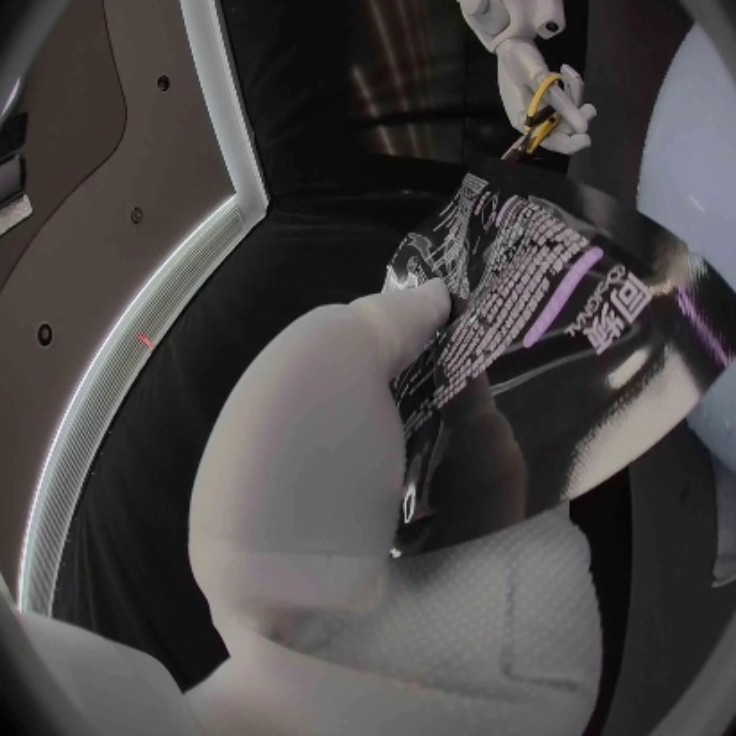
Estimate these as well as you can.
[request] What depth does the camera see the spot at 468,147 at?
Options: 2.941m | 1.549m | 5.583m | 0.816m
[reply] 0.816m
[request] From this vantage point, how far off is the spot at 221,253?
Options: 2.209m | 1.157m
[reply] 1.157m
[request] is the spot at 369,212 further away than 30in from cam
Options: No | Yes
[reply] Yes
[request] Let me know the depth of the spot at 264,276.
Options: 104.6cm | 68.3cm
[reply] 104.6cm
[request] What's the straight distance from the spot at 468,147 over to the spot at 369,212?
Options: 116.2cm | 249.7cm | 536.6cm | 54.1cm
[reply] 54.1cm
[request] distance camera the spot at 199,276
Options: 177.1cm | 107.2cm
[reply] 107.2cm
